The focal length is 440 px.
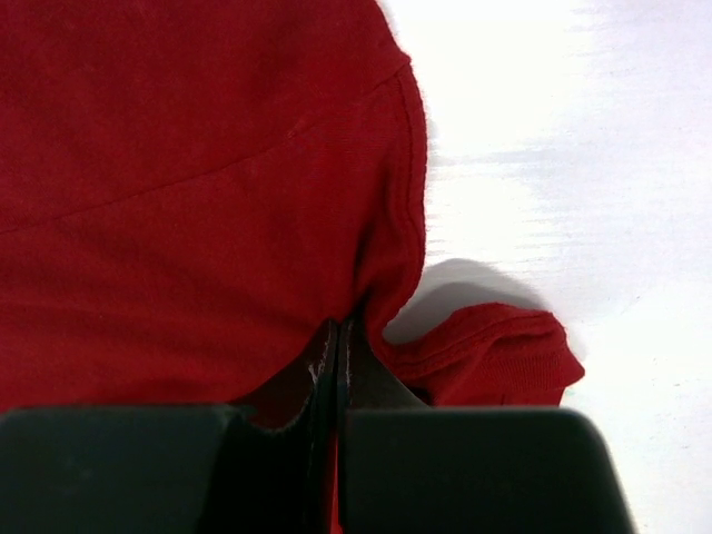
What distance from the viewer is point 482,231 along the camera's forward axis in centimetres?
13.3

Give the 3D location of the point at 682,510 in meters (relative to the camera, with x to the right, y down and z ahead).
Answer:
(0.144, 0.107, 0.194)

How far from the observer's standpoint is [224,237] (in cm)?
13.4

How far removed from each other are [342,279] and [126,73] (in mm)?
83

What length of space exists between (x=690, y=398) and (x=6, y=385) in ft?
0.83

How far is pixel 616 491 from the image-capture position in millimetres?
31

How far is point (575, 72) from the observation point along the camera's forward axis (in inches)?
4.53

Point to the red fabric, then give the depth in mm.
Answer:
[168,167], 126 mm

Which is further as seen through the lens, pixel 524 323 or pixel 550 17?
pixel 524 323

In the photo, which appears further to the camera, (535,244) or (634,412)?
(634,412)

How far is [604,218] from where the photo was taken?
13.3cm

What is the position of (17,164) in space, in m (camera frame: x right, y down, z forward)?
(-0.097, -0.030, 0.124)

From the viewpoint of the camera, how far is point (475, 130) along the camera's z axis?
4.74 inches

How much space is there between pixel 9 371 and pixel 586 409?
211 mm

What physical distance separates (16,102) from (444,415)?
14.1 cm

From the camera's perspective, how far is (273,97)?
11.8cm

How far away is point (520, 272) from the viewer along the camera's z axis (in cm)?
14.0

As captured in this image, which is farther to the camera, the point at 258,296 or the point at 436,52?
the point at 258,296
